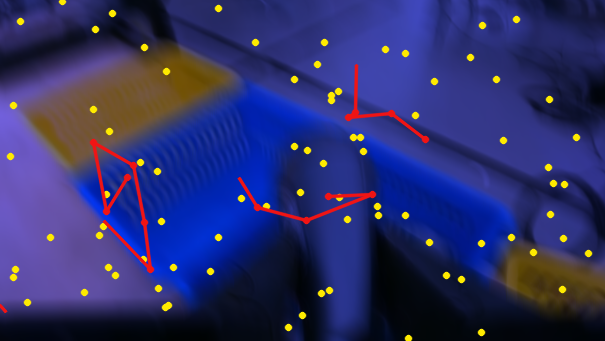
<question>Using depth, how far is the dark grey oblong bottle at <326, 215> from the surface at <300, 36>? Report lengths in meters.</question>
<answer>2.58</answer>
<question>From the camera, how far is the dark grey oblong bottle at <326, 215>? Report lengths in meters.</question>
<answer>0.10</answer>
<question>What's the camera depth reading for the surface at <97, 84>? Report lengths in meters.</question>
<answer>0.31</answer>
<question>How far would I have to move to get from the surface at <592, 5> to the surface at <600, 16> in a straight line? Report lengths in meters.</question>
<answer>0.11</answer>
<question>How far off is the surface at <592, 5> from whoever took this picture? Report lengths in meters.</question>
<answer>2.04</answer>
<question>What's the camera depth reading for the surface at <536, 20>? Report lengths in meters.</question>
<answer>2.61</answer>
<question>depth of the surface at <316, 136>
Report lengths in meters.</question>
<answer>0.12</answer>
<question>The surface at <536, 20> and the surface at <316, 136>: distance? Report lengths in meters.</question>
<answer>3.25</answer>
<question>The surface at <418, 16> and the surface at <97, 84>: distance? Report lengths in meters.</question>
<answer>2.88</answer>
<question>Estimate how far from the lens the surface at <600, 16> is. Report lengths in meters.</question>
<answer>1.97</answer>
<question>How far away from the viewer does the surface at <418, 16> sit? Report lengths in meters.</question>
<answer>2.72</answer>
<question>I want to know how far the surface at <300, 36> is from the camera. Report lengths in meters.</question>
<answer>2.48</answer>
